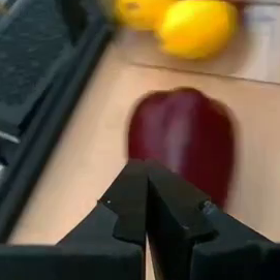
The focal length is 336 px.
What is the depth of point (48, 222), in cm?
23.2
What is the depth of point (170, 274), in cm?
7.5
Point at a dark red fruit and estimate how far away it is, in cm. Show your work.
Pixel: (183, 140)
Edge pixels: (135, 110), (233, 161)
Apparent size = sqrt((233 - 135)**2 + (161 - 110)**2) = 110 px
Physical size ~ 6.5 cm
Distance = focal length * physical size / apparent size = 336 * 6.5 / 110 = 19.9 cm
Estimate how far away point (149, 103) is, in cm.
20.4
